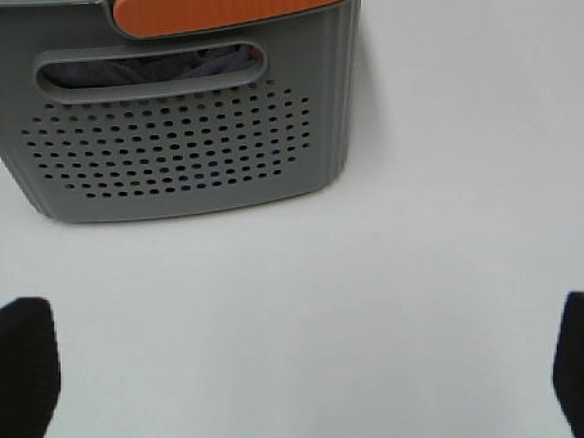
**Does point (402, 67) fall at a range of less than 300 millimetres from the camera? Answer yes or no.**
no

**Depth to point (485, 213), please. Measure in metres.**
Its depth is about 0.45 metres.

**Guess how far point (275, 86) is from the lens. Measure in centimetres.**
It's about 36 centimetres away.

